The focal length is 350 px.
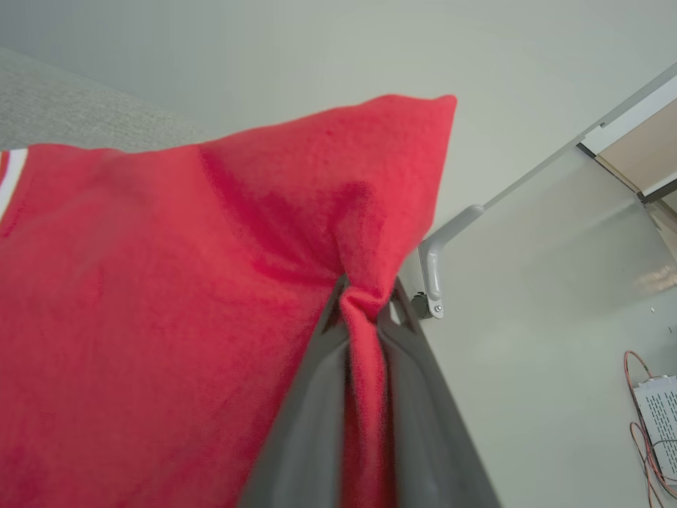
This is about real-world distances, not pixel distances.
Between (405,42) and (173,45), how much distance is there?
0.988 ft

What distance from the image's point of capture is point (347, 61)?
47.4cm

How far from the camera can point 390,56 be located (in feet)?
1.53

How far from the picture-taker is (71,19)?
15.90 inches

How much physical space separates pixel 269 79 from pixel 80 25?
0.23 meters

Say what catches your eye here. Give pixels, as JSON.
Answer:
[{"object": "garment", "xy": [114, 303]}]

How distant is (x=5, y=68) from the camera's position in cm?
21.5

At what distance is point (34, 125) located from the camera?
203 millimetres

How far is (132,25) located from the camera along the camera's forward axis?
1.400ft

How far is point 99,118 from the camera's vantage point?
0.764 feet

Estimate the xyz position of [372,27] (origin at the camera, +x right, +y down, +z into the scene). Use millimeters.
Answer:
(45, -292, 443)

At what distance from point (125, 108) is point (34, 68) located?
56 mm

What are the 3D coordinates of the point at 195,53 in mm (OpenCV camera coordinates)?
(-188, -265, 462)

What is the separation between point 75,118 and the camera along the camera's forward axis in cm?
22.3
